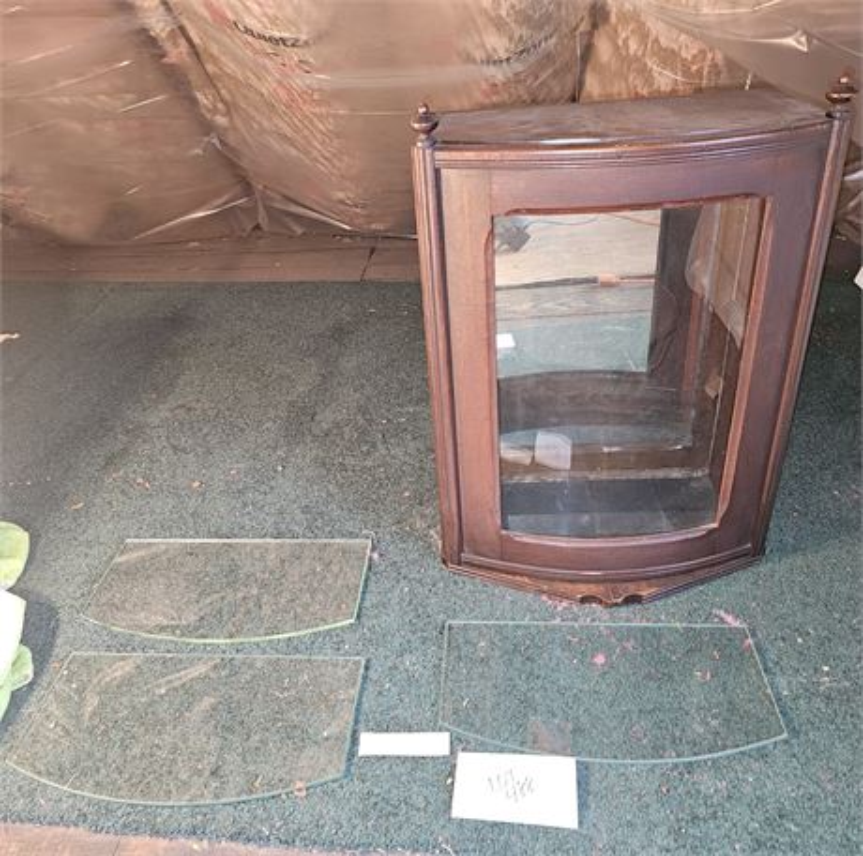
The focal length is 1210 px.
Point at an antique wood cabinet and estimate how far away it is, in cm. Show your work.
Pixel: (620, 331)
Endpoints: (556, 594), (676, 98)
Size in pixels = √((676 − 556)² + (594 − 98)²) = 510 px
Real size ≈ 58.7 cm
Depth = focal length × real size / size in pixels = 1210 × 58.7 / 510 = 139.3 cm
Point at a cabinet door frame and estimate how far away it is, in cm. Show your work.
Pixel: (760, 353)
Endpoints: (524, 571), (696, 147)
Size in pixels = √((696 − 524)² + (571 − 147)²) = 458 px
Real size ≈ 50.1 cm
Depth = focal length × real size / size in pixels = 1210 × 50.1 / 458 = 132.4 cm
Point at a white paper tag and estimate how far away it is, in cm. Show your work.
Pixel: (516, 789)
Endpoints: (454, 785), (576, 794)
Size in pixels = √((576 − 454)² + (794 − 785)²) = 122 px
Real size ≈ 13.4 cm
Depth = focal length × real size / size in pixels = 1210 × 13.4 / 122 = 132.9 cm
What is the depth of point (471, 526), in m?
1.515
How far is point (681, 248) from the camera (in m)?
1.372
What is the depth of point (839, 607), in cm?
149.2
